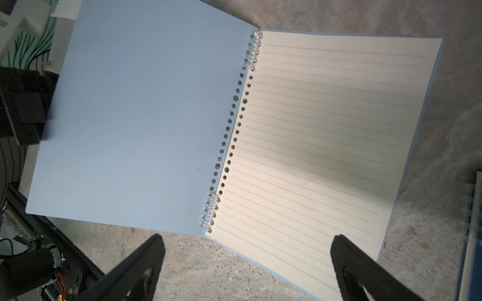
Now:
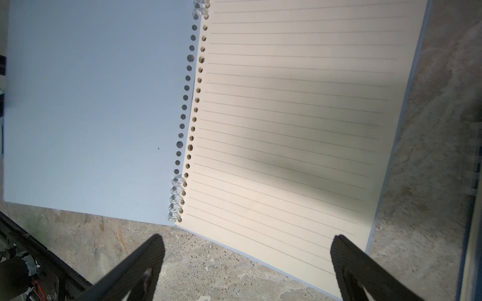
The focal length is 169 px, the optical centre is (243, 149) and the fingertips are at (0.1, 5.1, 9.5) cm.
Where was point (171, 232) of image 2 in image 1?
[200, 242]
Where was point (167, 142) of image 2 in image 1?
[207, 159]
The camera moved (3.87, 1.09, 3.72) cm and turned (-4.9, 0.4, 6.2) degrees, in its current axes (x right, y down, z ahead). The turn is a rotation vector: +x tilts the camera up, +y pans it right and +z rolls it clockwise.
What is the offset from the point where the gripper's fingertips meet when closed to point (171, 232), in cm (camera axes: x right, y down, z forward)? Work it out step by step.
In image 1: (200, 242)
Lens distortion: small
Without the rotation = (200, 242) rotated by (4.9, -0.4, -6.2) degrees = (210, 228)
Parallax in x = 210 − 171 = 39 px
Pixels from centre = 210 − 243 = -33 px
Depth = (focal length × move right − pixels from centre × move ahead) ÷ parallax = (169 × 3.87 − (-33) × 3.72) ÷ 39 = (654.03 − (-122.76)) ÷ 39 = 776.79 ÷ 39 = 19.9 cm
Right of the camera ≈ -8.5 cm
Down from the camera ≈ 9.2 cm
From the fingertips = (right, down, depth) − fingertips = (-8.5, 9.2, 19.9) − (0.1, 5.1, 9.5) = (-8.6, 4.1, 10.4) cm
Is that point where the fingertips would close? no
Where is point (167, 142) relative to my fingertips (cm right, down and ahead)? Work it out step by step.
In image 1: (207, 159)
Lens distortion: small
Without the rotation = (207, 159) rotated by (4.9, -0.4, -6.2) degrees = (206, 148)
Parallax in x = 206 − 167 = 39 px
Pixels from centre = 206 − 243 = -37 px
Depth = (focal length × move right − pixels from centre × move ahead) ÷ parallax = (169 × 3.87 − (-37) × 3.72) ÷ 39 = (654.03 − (-137.64)) ÷ 39 = 791.67 ÷ 39 = 20.3 cm
Right of the camera ≈ -9.2 cm
Down from the camera ≈ -0.7 cm
From the fingertips = (right, down, depth) − fingertips = (-9.2, -0.7, 20.3) − (0.1, 5.1, 9.5) = (-9.3, -5.8, 10.8) cm
Is that point where the fingertips would close? no
